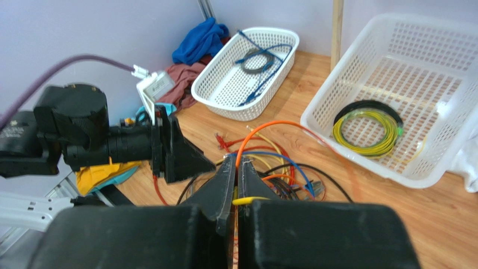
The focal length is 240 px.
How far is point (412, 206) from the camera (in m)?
0.463
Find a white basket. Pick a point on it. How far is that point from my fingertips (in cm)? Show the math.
Where the fingertips would meet: pixel (234, 161), depth ≈ 14.9 cm
White basket: pixel (407, 66), depth ≈ 58.3 cm
Ahead = object depth − fingertip depth = 58.3 − 14.9 = 43.4 cm
Right of the fingertips ≈ 42.1 cm
Down from the fingertips ≈ -18.1 cm
Distance = √(ahead² + right² + down²) = √(43.4² + 42.1² + (-18.1)²) = 63.1 cm
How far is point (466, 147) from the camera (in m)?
0.449
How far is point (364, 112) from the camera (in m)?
0.570
